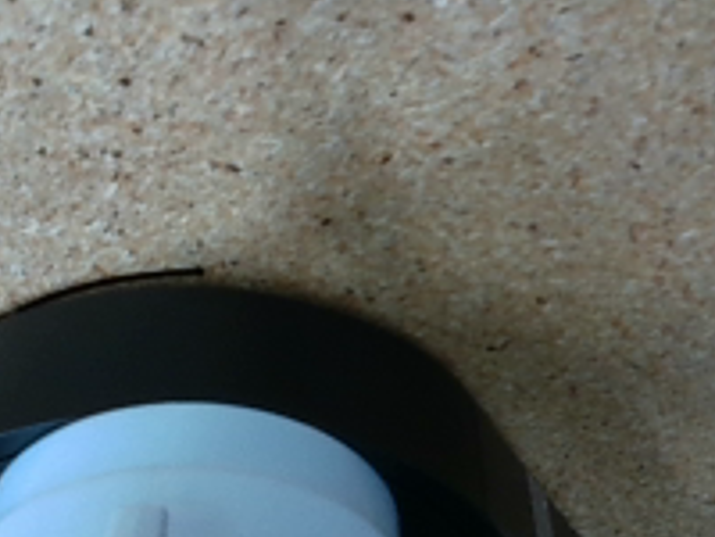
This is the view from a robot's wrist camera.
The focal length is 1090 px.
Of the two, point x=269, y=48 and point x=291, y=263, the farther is point x=291, y=263.
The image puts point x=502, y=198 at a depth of 0.172 meters.
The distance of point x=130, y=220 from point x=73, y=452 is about 0.038 meters.
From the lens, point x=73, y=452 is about 0.157 meters away.
